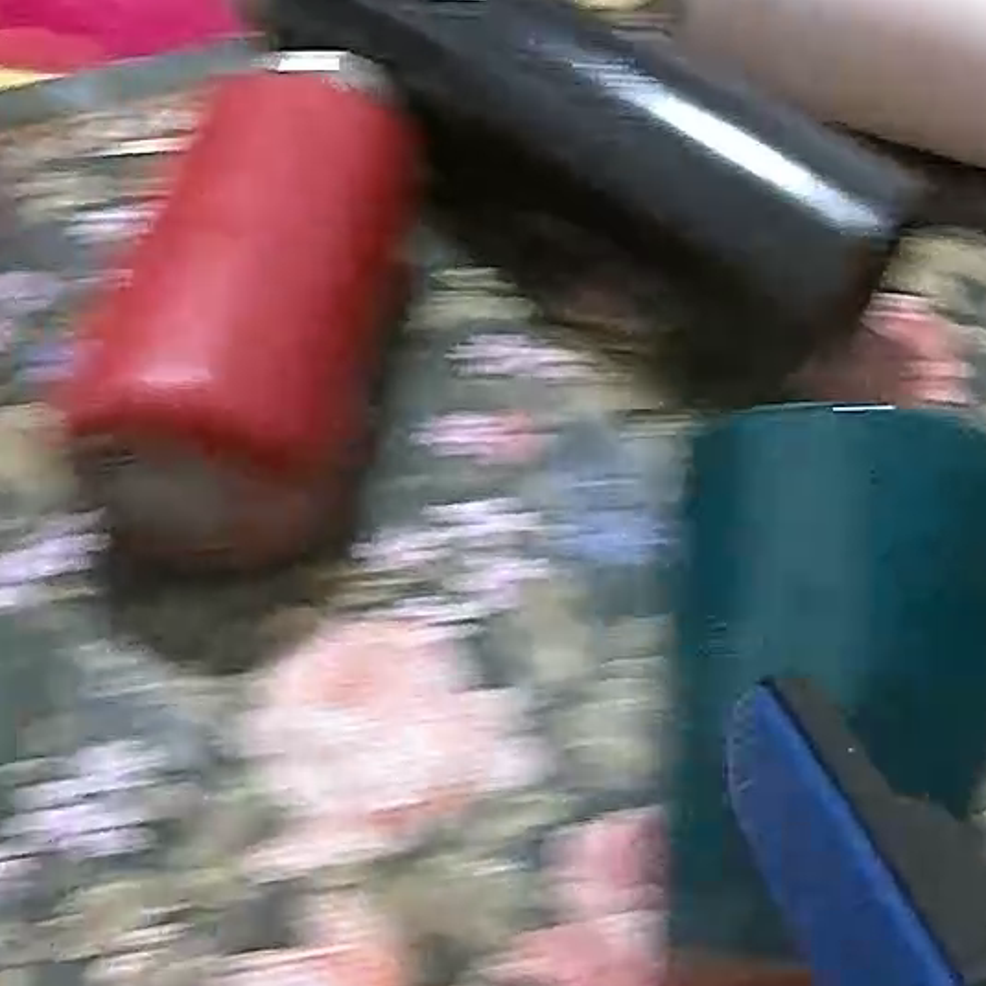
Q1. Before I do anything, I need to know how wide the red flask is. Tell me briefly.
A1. Something like 5.7 centimeters.

